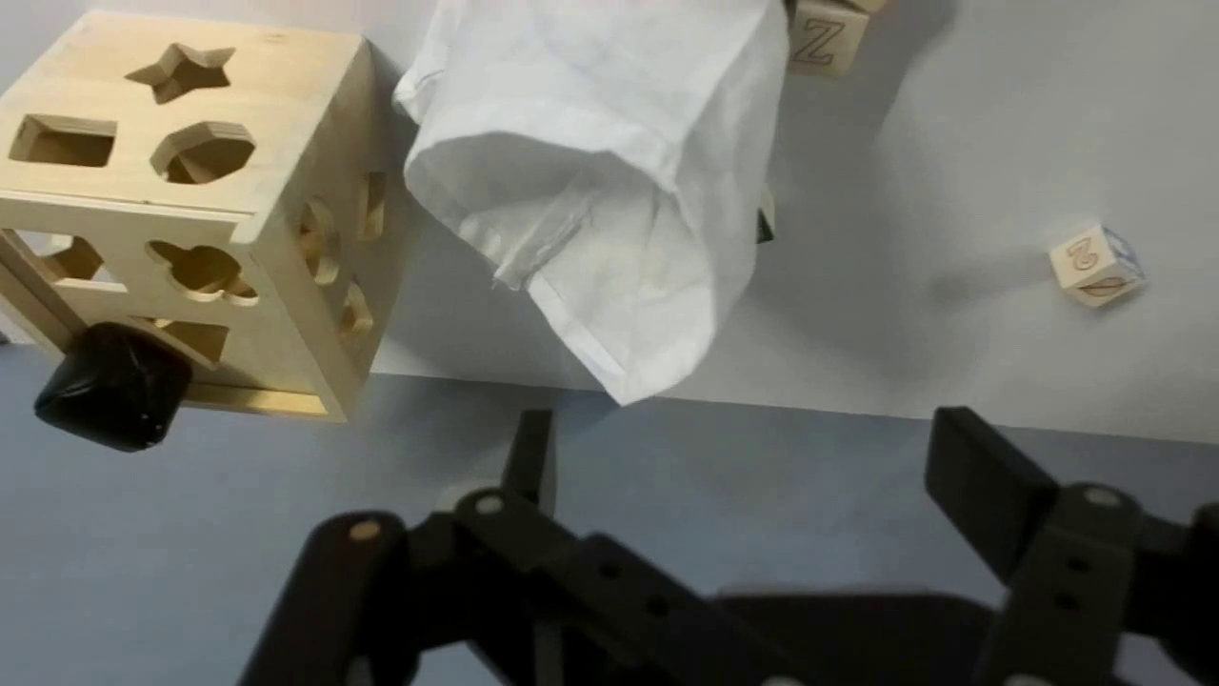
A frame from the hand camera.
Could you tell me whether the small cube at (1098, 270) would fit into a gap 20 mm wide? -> no
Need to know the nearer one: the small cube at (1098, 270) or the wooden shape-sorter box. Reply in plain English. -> The wooden shape-sorter box is nearer.
